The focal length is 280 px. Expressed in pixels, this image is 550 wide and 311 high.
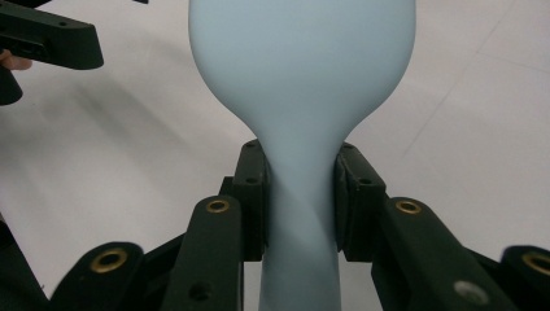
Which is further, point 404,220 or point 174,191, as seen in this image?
point 174,191

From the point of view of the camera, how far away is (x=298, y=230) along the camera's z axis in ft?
0.265

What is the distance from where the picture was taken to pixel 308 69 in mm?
68

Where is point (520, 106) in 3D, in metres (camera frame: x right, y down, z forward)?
(0.178, -0.035, 0.202)

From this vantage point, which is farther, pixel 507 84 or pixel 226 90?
pixel 507 84

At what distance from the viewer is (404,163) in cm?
18.8

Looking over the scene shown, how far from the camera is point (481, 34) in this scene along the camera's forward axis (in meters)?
0.251

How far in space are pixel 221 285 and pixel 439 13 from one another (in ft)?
1.077

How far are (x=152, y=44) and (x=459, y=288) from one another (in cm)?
34.1

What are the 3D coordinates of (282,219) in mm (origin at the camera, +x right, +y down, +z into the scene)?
(2, 19, 82)

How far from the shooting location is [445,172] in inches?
7.11

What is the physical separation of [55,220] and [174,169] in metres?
0.088

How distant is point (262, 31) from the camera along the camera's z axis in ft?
0.215

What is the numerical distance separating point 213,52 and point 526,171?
205 mm

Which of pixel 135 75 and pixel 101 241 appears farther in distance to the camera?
pixel 135 75

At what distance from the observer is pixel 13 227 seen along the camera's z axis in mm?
198

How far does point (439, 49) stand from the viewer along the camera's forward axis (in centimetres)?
24.6

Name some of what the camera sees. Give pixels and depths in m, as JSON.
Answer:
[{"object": "hairbrush", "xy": [301, 78], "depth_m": 0.069}]
